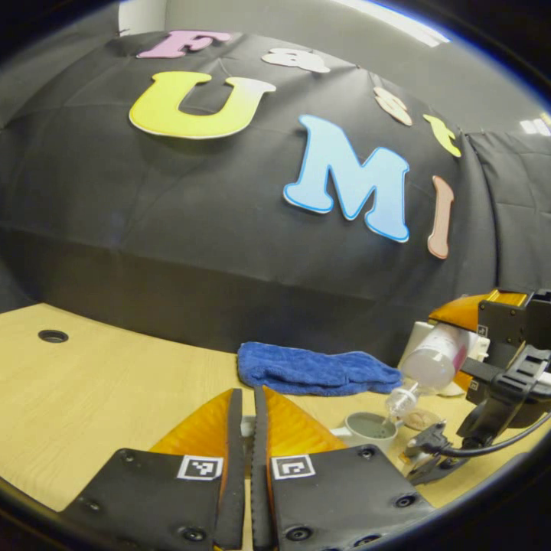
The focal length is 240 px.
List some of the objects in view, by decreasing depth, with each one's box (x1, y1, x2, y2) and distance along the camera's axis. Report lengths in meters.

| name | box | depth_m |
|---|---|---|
| blue letter M | [284, 115, 409, 243] | 0.524 |
| yellow letter U | [129, 71, 276, 139] | 0.408 |
| blue towel | [238, 342, 402, 396] | 0.396 |

